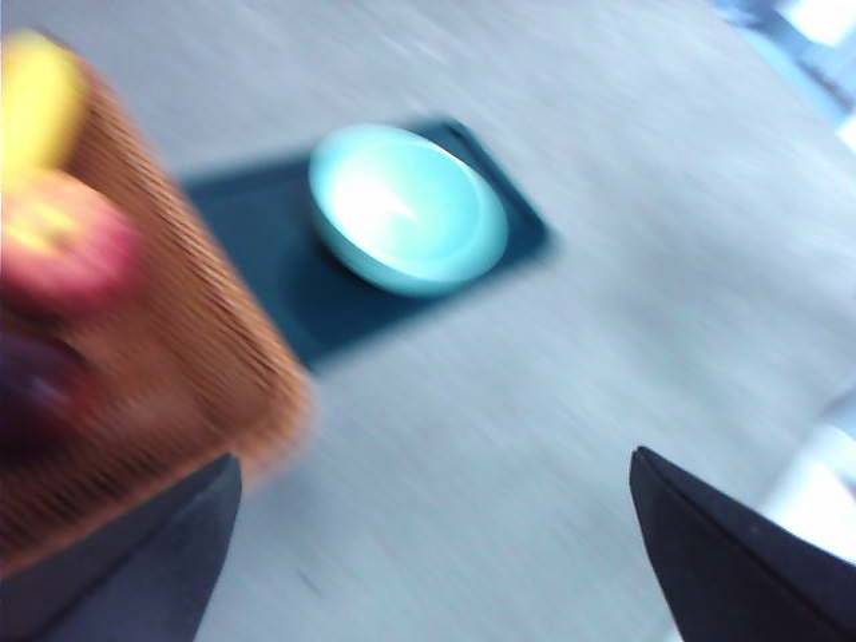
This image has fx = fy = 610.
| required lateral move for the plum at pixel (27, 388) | left |
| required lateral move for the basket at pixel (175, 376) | left |
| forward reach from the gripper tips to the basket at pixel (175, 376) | 19.6 cm |
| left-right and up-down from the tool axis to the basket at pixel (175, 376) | left by 14.4 cm, then down by 7.3 cm |
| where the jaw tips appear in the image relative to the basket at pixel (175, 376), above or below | below |
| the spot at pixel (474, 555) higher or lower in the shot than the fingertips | lower |
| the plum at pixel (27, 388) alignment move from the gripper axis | left by 16.8 cm, then down by 4.1 cm |
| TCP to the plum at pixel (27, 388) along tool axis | 11.8 cm |
